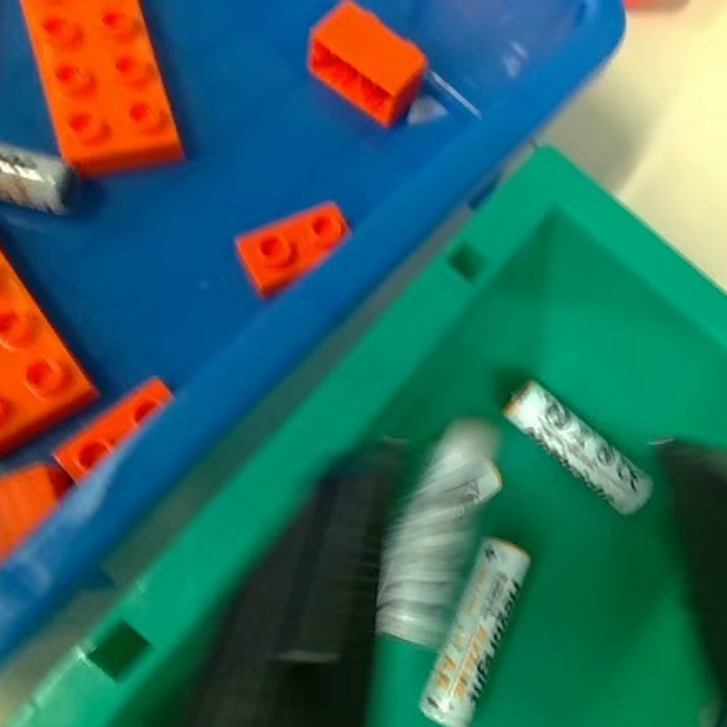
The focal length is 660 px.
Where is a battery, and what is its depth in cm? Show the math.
Location: (458, 682)
Opposite edges: (440, 724), (512, 545)
Size in pixels = √((512 - 440)² + (724 - 545)²) = 193 px
Actual size ≈ 5.0 cm
Distance from the camera = focal length × actual size / size in pixels = 660 × 5.0 / 193 = 17.1 cm
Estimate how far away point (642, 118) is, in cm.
24.3
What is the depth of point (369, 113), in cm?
21.2
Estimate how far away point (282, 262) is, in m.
0.184
